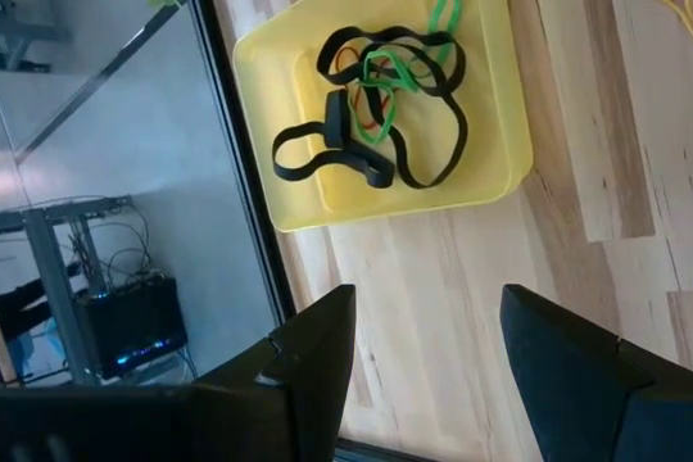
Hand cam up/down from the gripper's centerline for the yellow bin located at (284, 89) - Up
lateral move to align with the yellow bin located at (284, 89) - Left: 5.3 inches
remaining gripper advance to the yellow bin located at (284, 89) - 14.6 inches
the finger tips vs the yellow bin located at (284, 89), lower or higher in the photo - Lower
